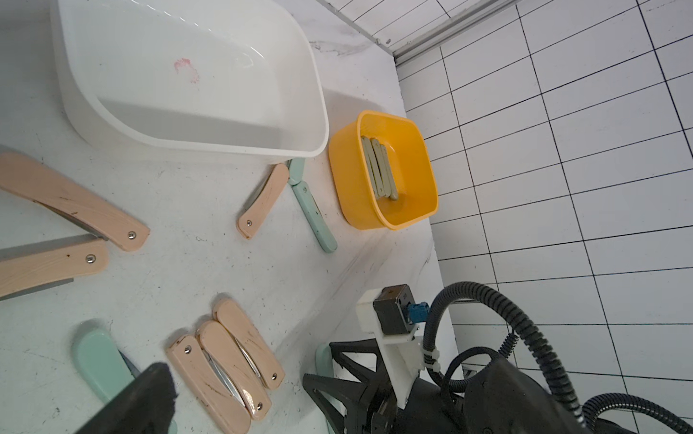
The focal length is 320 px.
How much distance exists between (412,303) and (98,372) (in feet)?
0.775

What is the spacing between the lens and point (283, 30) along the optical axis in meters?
0.360

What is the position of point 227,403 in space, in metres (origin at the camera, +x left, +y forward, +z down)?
(0.099, 0.272, 0.143)

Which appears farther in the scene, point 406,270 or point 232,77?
point 406,270

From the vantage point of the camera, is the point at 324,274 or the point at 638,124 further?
the point at 638,124

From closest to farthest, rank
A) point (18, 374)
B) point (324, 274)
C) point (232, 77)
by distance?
point (18, 374) → point (232, 77) → point (324, 274)

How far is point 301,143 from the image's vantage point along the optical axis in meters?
0.386

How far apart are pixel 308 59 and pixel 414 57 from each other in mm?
551

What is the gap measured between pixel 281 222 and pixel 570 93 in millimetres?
628

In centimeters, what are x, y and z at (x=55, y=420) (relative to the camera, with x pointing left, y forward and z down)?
(17.5, 19.0, 11.4)

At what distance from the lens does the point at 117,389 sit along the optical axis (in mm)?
215

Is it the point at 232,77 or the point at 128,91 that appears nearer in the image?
the point at 128,91

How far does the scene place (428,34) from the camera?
0.778 meters

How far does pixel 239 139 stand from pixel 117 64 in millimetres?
124

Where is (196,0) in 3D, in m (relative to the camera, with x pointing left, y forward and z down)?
(0.144, 0.287, -0.194)

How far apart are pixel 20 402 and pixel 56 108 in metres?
0.174

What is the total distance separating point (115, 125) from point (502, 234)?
73.5 centimetres

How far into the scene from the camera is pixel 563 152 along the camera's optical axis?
0.665m

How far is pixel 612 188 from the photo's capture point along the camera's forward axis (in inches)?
24.62

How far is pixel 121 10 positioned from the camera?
25.5 centimetres

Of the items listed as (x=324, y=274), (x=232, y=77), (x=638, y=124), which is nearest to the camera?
(x=232, y=77)

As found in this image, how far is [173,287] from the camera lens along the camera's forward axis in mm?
259

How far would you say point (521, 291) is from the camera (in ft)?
2.364
